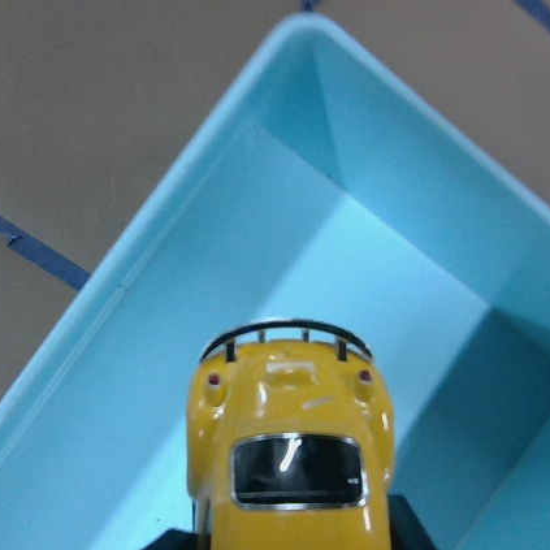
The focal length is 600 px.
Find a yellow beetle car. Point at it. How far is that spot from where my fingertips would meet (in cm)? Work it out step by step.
Where the fingertips would meet: at (277, 529), depth: about 16.0 cm
Yellow beetle car: at (291, 438), depth: about 12.8 cm
Forward = object depth - fingertip depth = 12.8 - 16.0 = -3.2 cm
Right of the fingertips: about 0.1 cm
Down from the fingertips: about -3.1 cm
Straight-line distance = sqrt(forward^2 + right^2 + down^2) = sqrt((-3.2)^2 + 0.1^2 + (-3.1)^2) = 4.5 cm
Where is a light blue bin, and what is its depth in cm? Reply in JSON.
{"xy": [324, 198], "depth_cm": 28.8}
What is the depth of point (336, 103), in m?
0.23
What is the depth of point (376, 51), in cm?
28.8
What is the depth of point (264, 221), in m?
0.28
